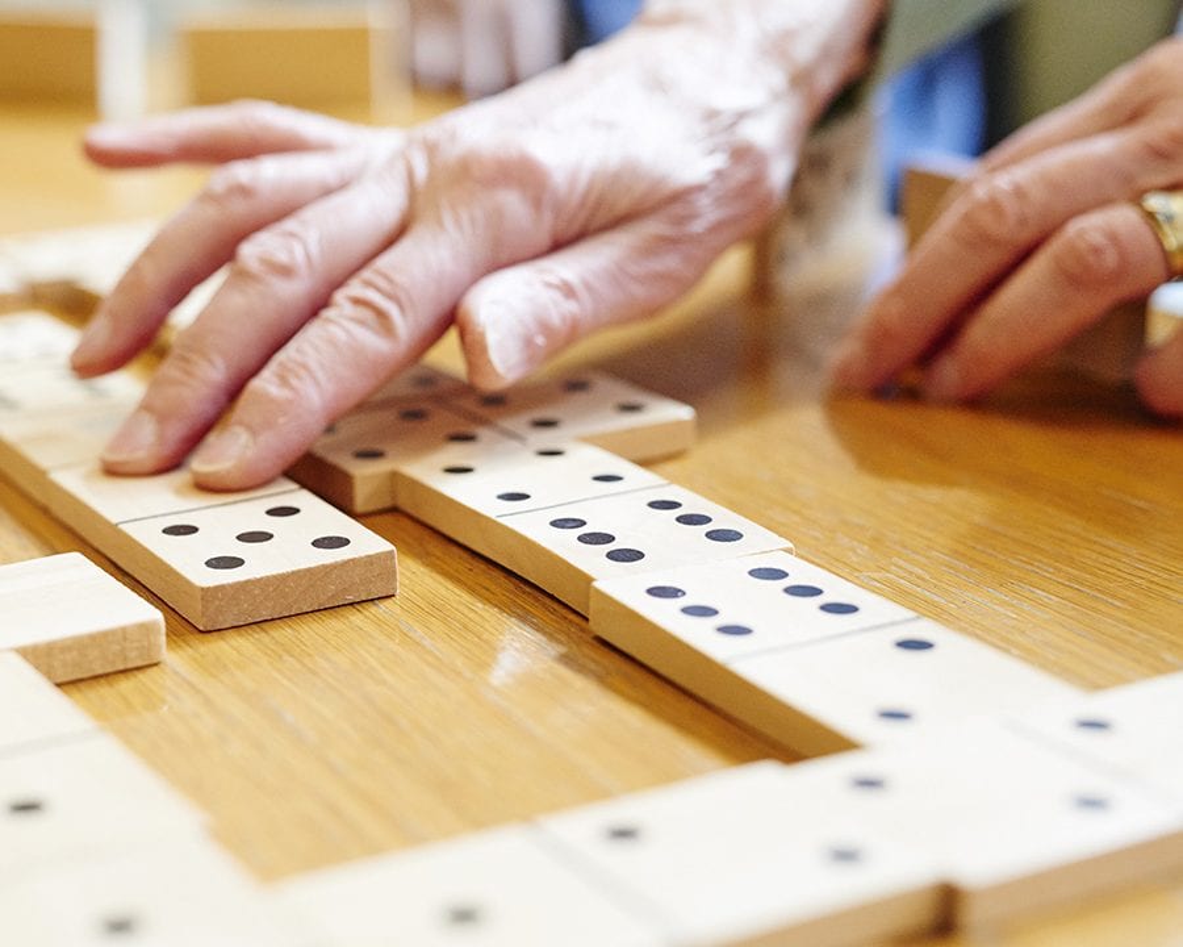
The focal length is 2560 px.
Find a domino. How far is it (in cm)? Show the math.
Pixel: (807, 651)
Edge pixels: (594, 604), (1071, 691)
Span in the image = √((1071 - 594)² + (691 - 604)²) = 485 px
True span ≈ 8.2 cm
Depth = focal length × true span / span in the image = 2560 × 8.2 / 485 = 43.3 cm
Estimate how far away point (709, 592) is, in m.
0.455
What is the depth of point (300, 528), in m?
0.490
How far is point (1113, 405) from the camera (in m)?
0.583
